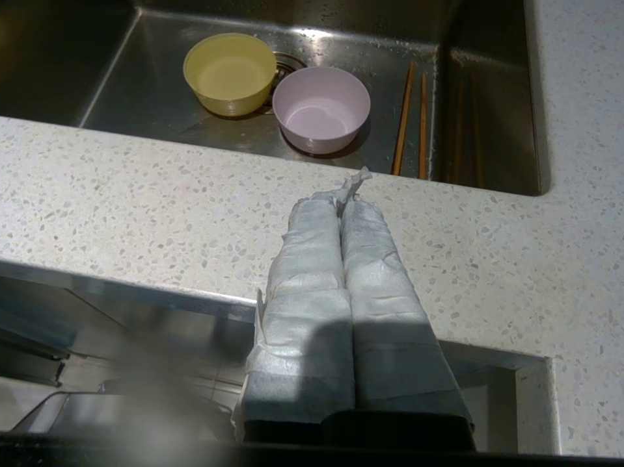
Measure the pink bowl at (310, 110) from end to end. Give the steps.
Actual size: about 12.1 cm
Edges: (274, 110), (369, 110)
Apparent size = 369 - 274 = 95 px
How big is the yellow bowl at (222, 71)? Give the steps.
Actual size: about 11.6 cm
Edges: (184, 62), (271, 84)
Apparent size = sqrt((271 - 184)^2 + (84 - 62)^2) = 90 px
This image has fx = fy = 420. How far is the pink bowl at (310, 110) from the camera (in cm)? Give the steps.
Depth = focal length * actual size / apparent size = 420 * 12.1 / 95 = 53.5 cm
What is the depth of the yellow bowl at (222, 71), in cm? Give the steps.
Depth = focal length * actual size / apparent size = 420 * 11.6 / 90 = 54.1 cm
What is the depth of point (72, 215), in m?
0.26
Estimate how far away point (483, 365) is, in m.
0.25
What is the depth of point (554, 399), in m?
0.21
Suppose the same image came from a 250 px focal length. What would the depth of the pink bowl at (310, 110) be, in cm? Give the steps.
Depth = focal length * actual size / apparent size = 250 * 12.1 / 95 = 31.8 cm
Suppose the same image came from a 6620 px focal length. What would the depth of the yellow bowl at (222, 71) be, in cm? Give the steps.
Depth = focal length * actual size / apparent size = 6620 * 11.6 / 90 = 853.2 cm
